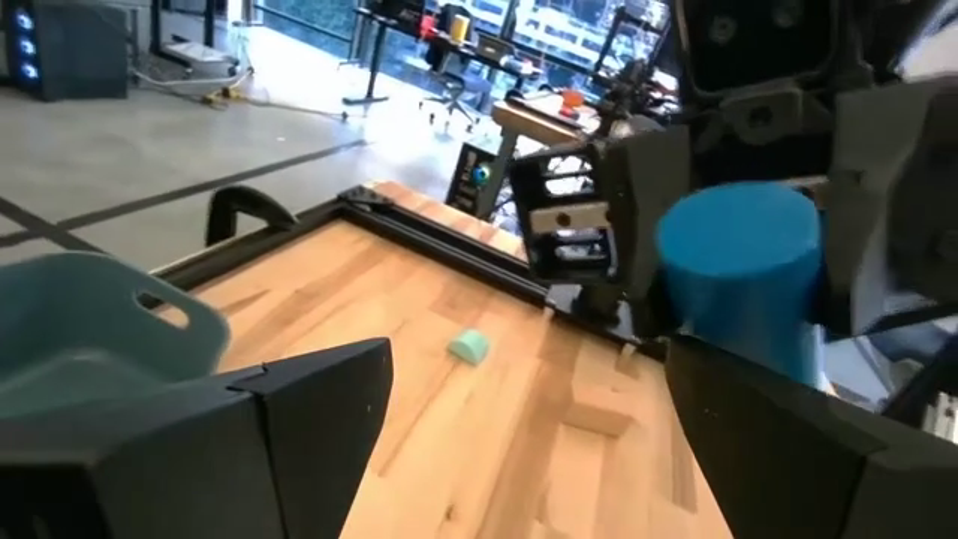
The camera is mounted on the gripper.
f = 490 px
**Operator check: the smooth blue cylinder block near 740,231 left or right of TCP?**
right

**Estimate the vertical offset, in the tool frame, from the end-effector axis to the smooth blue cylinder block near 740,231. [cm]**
up by 3.1 cm

